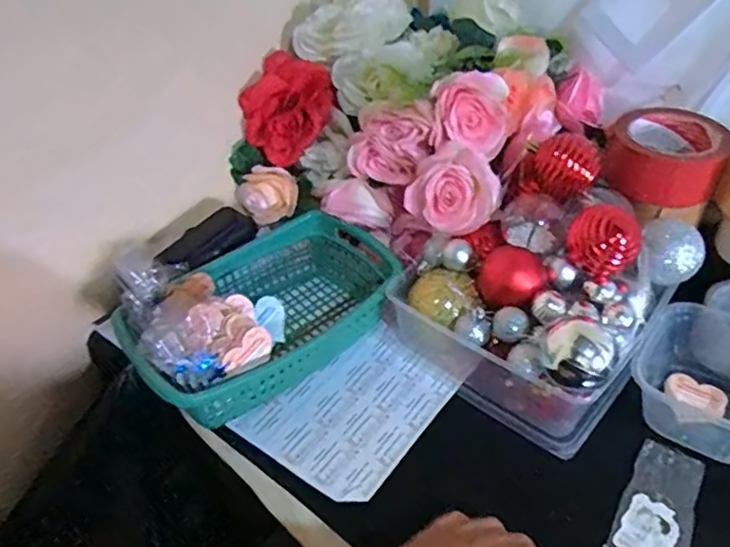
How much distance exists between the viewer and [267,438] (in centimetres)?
51.5

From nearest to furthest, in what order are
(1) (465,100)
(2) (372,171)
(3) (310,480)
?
(3) (310,480)
(1) (465,100)
(2) (372,171)

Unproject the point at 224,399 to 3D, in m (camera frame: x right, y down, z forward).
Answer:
(-0.114, 0.102, 0.493)

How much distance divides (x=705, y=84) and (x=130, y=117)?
58.2 centimetres

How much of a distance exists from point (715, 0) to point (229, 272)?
1.721ft

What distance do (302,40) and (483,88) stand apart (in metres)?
0.219

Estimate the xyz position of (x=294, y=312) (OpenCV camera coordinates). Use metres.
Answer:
(-0.073, 0.041, 0.629)

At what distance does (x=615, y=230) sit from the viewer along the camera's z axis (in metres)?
0.478

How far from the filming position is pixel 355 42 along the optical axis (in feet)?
1.992

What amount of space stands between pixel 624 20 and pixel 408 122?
0.866 ft

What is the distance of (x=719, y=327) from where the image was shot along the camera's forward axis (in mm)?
537

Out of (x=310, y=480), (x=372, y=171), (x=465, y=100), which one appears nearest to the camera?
(x=310, y=480)

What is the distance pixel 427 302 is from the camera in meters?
0.527

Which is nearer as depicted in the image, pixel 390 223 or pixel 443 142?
pixel 443 142

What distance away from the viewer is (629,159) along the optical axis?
0.578 m

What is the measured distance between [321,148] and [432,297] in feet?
0.718

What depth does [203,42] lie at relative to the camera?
0.819m

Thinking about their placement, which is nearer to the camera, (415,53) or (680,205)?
(680,205)

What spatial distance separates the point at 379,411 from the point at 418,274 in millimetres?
128

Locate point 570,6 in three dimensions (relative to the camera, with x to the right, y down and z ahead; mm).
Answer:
(221, -288, 653)

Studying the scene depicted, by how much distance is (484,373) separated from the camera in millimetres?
540

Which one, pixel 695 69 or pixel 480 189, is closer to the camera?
pixel 480 189

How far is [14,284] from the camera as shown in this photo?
564mm
